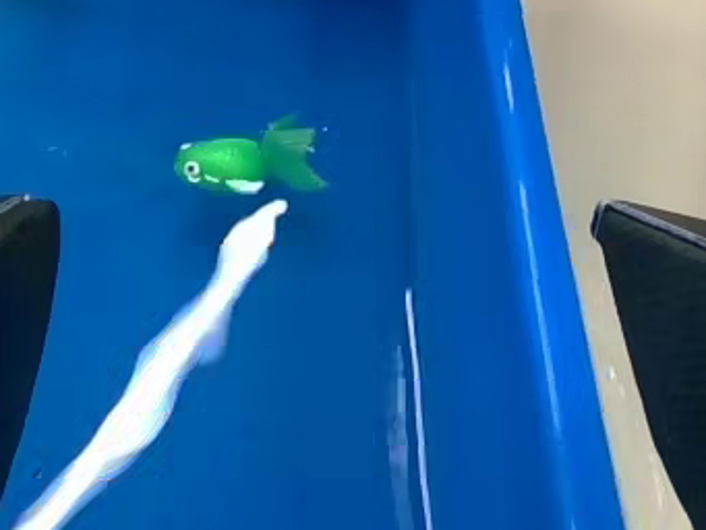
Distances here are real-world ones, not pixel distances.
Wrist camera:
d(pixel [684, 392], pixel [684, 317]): 0.008 meters
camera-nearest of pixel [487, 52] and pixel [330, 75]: pixel [487, 52]
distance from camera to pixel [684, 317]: 0.085 meters
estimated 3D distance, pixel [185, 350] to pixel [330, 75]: 0.099 meters
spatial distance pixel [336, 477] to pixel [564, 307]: 0.069 meters
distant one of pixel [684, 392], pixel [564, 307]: pixel [564, 307]
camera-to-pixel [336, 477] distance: 0.169 meters
